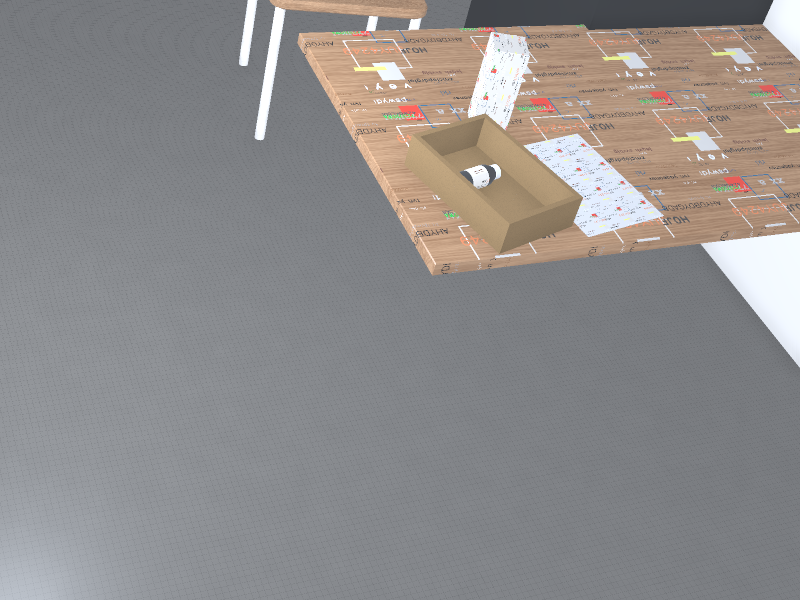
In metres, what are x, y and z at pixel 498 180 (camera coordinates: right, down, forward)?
(0.202, -0.245, 2.580)

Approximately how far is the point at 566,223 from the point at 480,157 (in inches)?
9.94

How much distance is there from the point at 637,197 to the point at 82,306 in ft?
4.336

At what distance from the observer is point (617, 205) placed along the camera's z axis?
8.557ft

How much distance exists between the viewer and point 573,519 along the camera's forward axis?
283.0 centimetres

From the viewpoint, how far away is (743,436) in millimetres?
3144

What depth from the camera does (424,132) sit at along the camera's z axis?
8.276ft

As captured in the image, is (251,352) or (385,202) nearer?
(251,352)

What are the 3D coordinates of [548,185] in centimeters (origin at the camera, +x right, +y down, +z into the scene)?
(29.7, -22.9, 252.2)

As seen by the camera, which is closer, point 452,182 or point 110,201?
point 452,182

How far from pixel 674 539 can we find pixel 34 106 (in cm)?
208.0

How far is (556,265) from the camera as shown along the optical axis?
3491mm

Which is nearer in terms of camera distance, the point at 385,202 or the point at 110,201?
the point at 110,201

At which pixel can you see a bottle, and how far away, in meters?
(482,175), 2.513 meters

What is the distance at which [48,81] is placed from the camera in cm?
362.5

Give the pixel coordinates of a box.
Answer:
[500,77]

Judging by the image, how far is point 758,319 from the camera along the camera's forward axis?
350.2 cm

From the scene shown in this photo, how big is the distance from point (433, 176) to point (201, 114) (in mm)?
1365

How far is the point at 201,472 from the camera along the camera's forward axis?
106.64 inches
